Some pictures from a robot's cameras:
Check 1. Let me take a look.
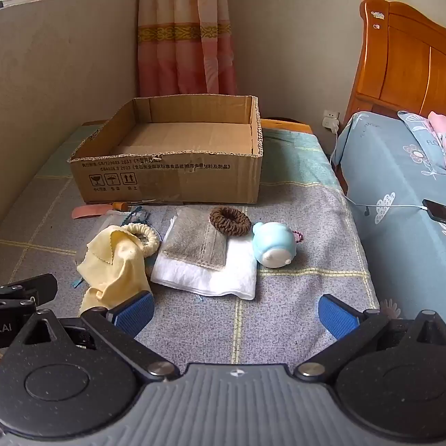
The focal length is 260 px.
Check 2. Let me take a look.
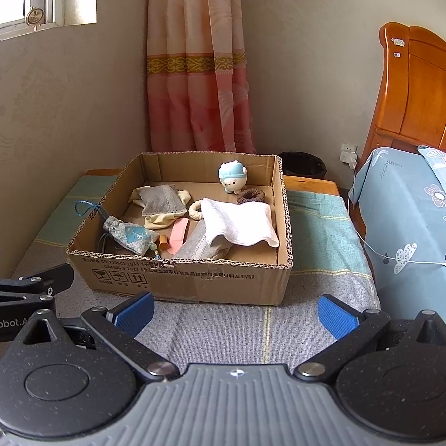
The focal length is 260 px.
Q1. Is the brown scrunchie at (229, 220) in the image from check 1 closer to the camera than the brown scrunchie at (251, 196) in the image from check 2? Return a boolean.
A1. True

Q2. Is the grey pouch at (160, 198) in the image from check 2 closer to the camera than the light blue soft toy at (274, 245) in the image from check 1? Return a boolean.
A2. False

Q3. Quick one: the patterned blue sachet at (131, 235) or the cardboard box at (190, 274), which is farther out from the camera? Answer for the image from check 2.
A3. patterned blue sachet

